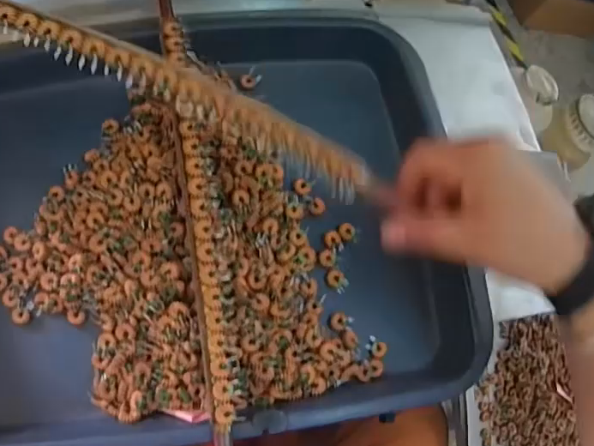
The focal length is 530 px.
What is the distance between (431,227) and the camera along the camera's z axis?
11.04 inches

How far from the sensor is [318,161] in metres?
0.28

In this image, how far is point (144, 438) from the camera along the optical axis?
28.5 centimetres

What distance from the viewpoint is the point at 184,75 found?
265mm

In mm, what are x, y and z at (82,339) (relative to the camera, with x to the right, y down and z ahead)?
(-141, 76, 320)

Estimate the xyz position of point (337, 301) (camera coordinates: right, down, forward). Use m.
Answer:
(0.029, 0.054, 0.367)

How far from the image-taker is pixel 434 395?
1.098 ft

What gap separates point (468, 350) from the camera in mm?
351

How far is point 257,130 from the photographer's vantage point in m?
0.27

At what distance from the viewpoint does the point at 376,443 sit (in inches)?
24.43

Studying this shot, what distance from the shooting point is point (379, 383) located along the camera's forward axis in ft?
1.15
